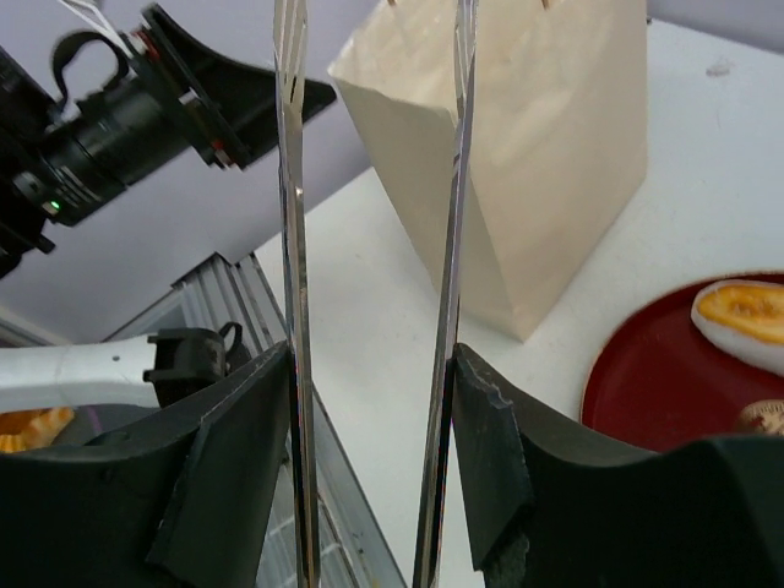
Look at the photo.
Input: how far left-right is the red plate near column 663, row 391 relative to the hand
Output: Right: 24.8 centimetres.
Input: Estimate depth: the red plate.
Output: About 42.6 centimetres.
